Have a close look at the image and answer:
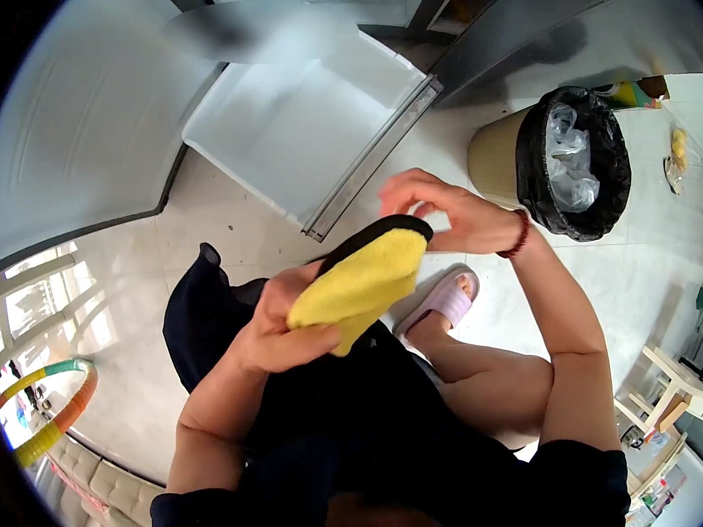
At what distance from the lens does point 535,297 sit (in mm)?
258

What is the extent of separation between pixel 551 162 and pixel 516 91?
11.88 inches

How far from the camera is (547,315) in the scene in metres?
0.25

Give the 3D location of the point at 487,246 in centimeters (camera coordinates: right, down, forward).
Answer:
(12.9, -1.6, 23.5)

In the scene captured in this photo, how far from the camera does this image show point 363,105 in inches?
21.59

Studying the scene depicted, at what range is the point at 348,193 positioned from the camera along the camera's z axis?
0.39 metres

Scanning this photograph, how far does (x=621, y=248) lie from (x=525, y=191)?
82.4cm

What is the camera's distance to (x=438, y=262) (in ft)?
2.08

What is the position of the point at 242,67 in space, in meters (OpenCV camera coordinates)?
(-0.187, -0.315, 0.329)

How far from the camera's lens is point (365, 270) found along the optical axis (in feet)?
0.55

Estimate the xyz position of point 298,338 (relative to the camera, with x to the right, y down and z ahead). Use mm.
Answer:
(-34, 47, 167)

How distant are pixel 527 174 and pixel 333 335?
0.38 metres

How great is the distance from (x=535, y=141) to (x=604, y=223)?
21.9cm

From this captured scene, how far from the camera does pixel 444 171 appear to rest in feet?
1.85

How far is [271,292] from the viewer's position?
184 mm

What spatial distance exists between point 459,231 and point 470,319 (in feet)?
1.74

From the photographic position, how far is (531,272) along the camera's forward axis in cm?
24.1
